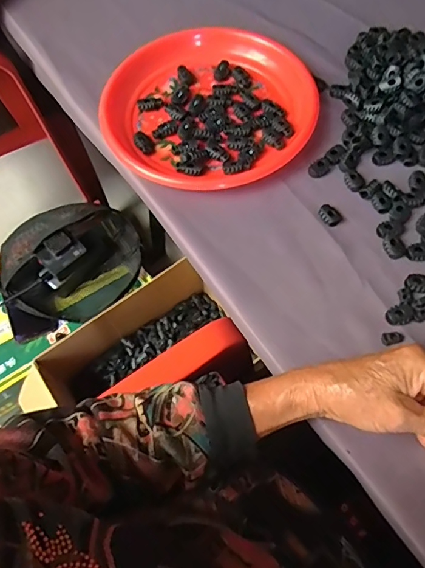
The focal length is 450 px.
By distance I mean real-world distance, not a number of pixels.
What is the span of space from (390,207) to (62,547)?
38.4cm

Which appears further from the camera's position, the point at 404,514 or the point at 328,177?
the point at 328,177

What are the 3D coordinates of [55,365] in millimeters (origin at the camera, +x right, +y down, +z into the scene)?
(-287, 148, 823)

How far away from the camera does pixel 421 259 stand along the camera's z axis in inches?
16.18

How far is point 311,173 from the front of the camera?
45.8cm

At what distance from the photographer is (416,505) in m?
0.332

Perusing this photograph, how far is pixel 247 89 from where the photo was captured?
51.3cm

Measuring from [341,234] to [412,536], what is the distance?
0.828 feet

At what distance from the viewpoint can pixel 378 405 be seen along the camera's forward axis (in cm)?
30.0

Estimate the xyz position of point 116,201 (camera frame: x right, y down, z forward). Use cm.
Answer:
(-22.9, -19.6, 107.3)

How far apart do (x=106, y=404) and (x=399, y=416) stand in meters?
0.210

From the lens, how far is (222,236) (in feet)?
1.399

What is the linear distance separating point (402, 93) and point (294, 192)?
159 millimetres

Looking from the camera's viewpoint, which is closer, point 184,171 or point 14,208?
point 184,171

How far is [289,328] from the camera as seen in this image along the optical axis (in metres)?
0.391

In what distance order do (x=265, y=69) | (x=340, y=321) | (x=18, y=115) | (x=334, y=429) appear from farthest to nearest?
(x=18, y=115)
(x=265, y=69)
(x=340, y=321)
(x=334, y=429)

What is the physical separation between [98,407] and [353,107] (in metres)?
0.400

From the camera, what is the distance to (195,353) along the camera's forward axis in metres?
0.414

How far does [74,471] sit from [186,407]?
3.40 inches

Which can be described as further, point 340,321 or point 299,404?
point 340,321

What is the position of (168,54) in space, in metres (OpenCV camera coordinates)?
(-0.051, -0.266, 0.522)

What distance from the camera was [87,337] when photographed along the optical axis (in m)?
0.821

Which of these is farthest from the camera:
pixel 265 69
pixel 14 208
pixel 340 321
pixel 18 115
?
pixel 14 208
